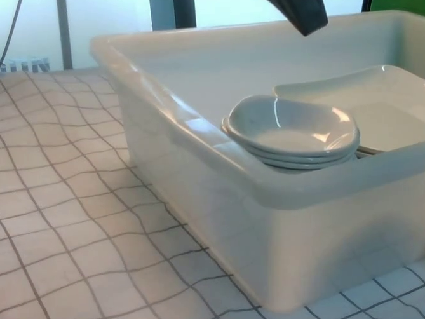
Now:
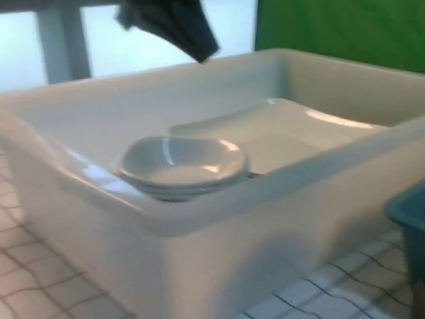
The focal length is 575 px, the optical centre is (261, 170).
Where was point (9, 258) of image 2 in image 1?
[116, 199]
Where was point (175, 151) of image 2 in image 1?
[283, 114]
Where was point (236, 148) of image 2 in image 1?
[347, 118]
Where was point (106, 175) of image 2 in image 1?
[222, 138]
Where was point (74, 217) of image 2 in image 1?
[183, 171]
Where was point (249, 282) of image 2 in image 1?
[350, 261]
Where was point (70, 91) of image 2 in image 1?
[181, 39]
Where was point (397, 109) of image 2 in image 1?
out of view
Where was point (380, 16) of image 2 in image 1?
out of view
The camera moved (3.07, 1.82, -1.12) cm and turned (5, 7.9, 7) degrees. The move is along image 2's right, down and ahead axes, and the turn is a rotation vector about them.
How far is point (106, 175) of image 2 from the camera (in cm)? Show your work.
In image 1: (222, 138)
Lens distortion: small
With the camera's turn undone = (222, 138) rotated by (-5, -7.9, -7) degrees = (141, 198)
Disparity in x = 141 - 106 = 35 px
Pixels from centre = 141 - 261 = -120 px
Depth = (focal length * move right - pixels from centre * move ahead) / disparity = (575 * 3.07 - (-120) * (-1.12)) / 35 = (1765.25 - 134.4) / 35 = 1630.85 / 35 = 46.6 cm
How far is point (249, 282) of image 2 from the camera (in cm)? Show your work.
In image 1: (350, 261)
Lens distortion: small
With the camera's turn undone = (350, 261) rotated by (-5, -7.9, -7) degrees = (284, 305)
Disparity in x = 284 - 249 = 35 px
Pixels from centre = 284 - 261 = 23 px
Depth = (focal length * move right - pixels from centre * move ahead) / disparity = (575 * 3.07 - 23 * (-1.12)) / 35 = (1765.25 - (-25.76)) / 35 = 1791.01 / 35 = 51.2 cm
